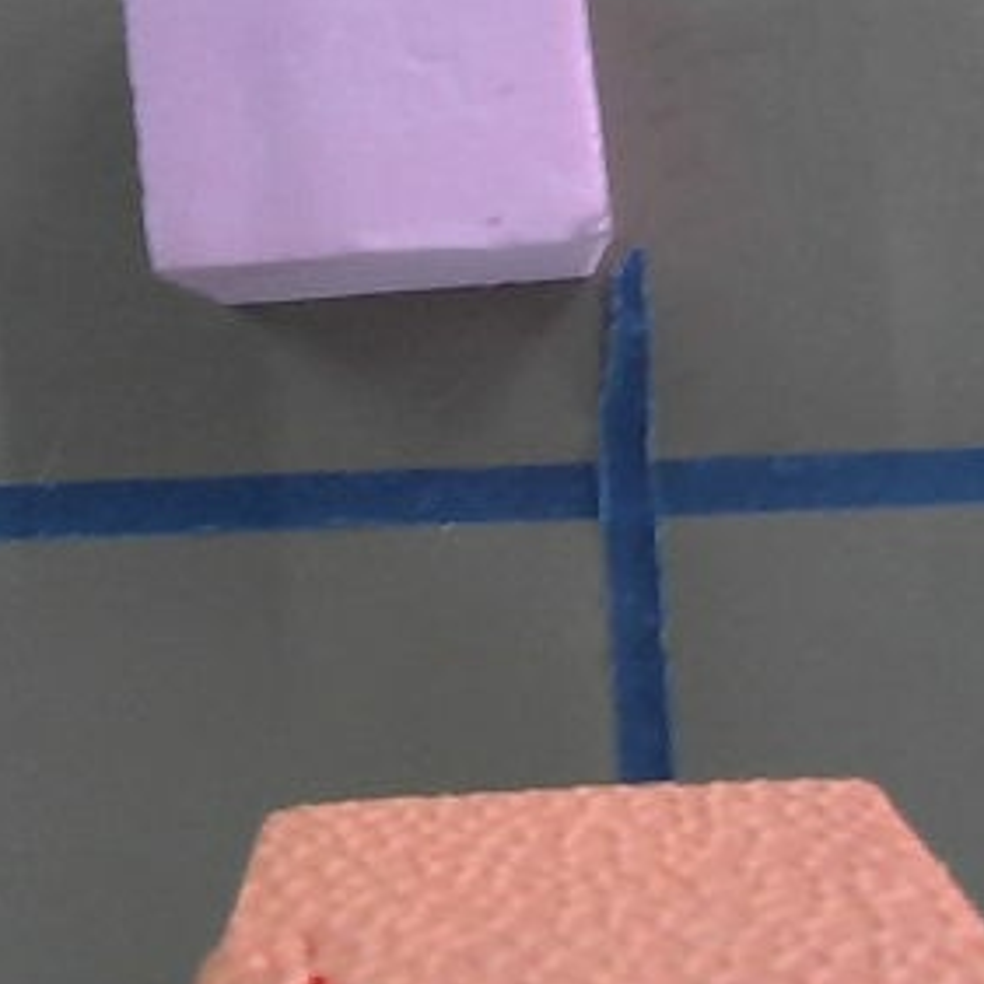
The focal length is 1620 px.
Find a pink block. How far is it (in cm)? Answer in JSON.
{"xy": [358, 1], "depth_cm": 22.1}
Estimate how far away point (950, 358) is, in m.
0.28
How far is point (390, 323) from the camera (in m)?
0.28
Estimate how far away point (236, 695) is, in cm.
27.6
